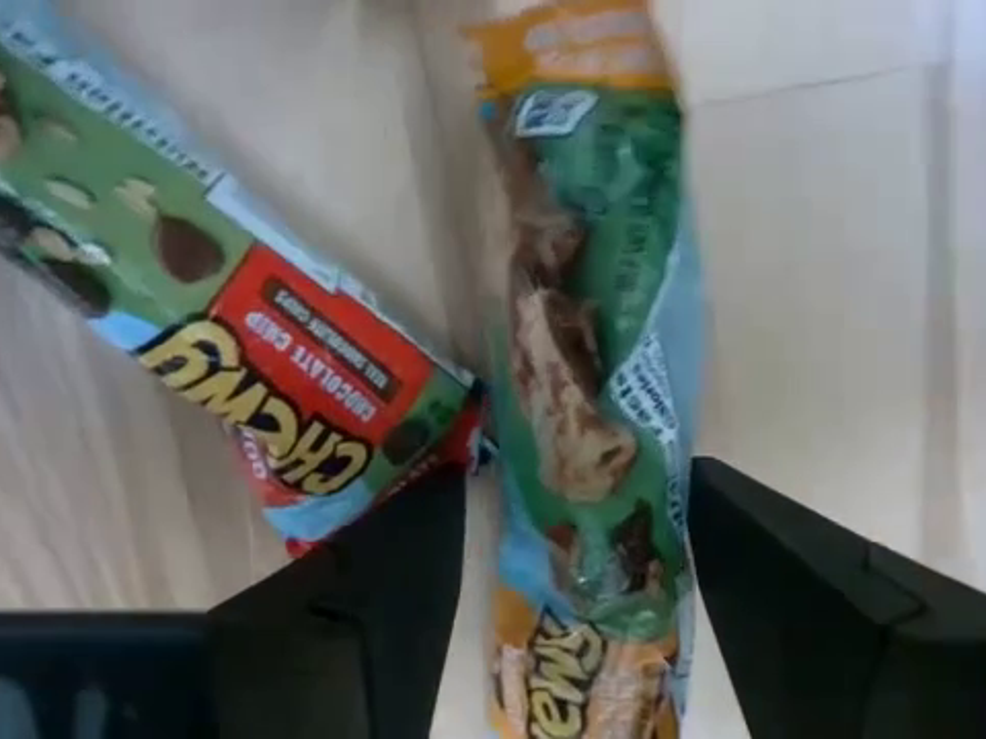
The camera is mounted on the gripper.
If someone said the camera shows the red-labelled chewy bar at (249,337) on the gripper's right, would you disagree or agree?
disagree
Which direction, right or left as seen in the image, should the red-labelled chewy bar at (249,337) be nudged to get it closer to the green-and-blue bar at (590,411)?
right
